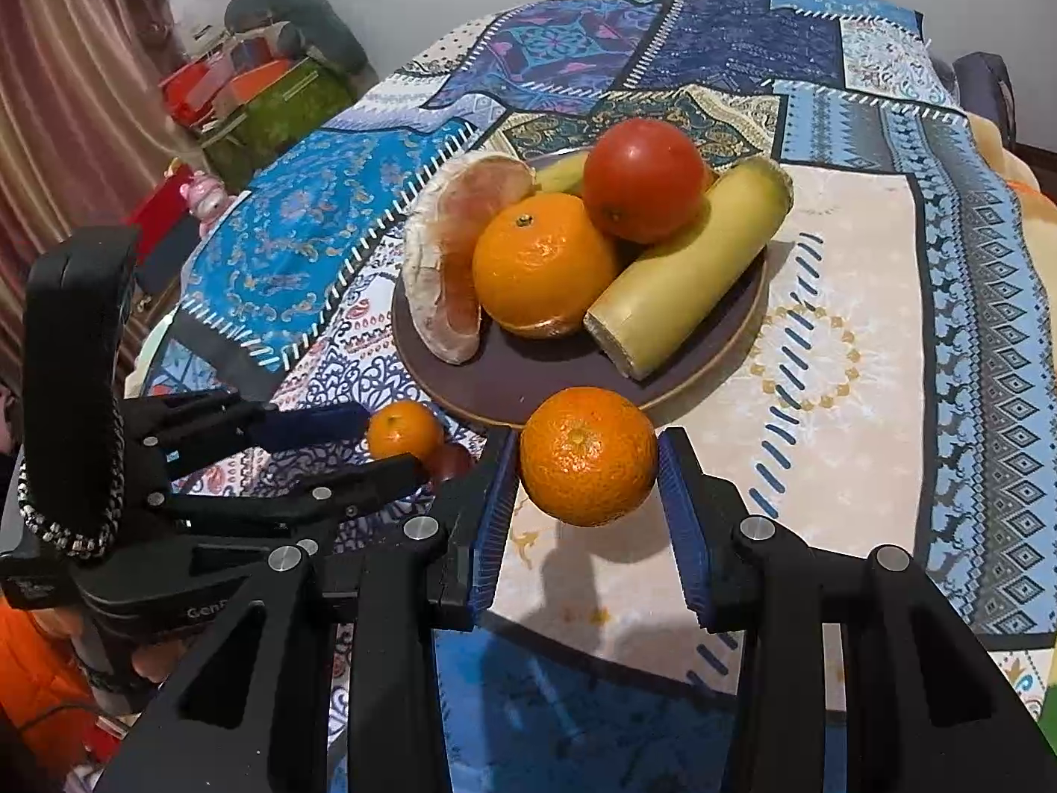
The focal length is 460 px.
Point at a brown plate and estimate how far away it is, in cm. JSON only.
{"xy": [512, 375], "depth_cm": 20.8}
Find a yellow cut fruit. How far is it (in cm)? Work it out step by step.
Location: (649, 311)
Opposite edges: (669, 238), (725, 294)
Span in pixels = sqrt((725 - 669)^2 + (294 - 238)^2) = 79 px
Actual span ≈ 3.2 cm
Depth = focal length * actual span / span in pixels = 460 * 3.2 / 79 = 18.6 cm
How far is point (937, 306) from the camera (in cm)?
18.0
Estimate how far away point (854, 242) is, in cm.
21.2
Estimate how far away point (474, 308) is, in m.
0.217
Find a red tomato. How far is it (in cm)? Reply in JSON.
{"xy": [644, 173], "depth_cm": 15.7}
